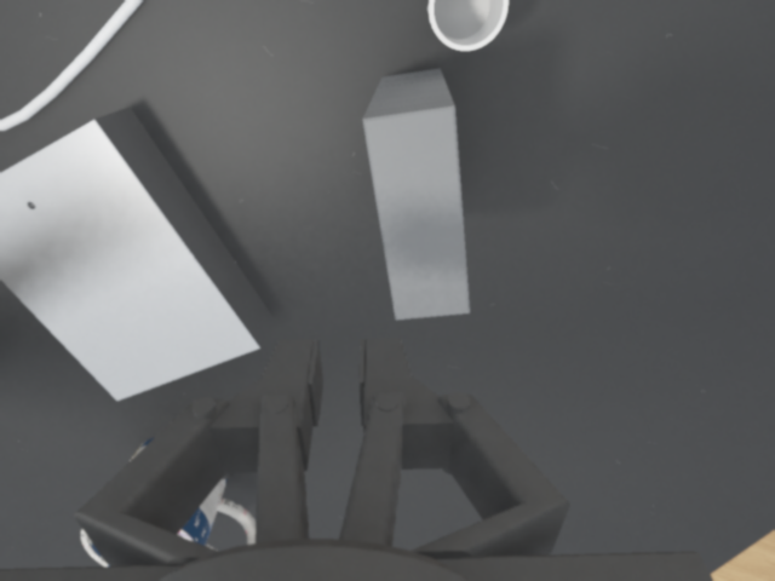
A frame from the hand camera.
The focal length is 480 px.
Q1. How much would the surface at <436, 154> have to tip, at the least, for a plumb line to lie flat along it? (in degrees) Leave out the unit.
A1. 90

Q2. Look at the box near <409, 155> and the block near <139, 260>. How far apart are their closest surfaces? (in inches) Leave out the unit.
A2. 4.3

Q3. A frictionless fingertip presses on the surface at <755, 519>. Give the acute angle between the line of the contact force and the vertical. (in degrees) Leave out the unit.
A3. 0

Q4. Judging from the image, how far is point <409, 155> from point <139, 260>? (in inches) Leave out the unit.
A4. 7.3

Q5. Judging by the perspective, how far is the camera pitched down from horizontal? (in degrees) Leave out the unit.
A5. 59

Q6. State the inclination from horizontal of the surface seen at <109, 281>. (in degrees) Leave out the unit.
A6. 0

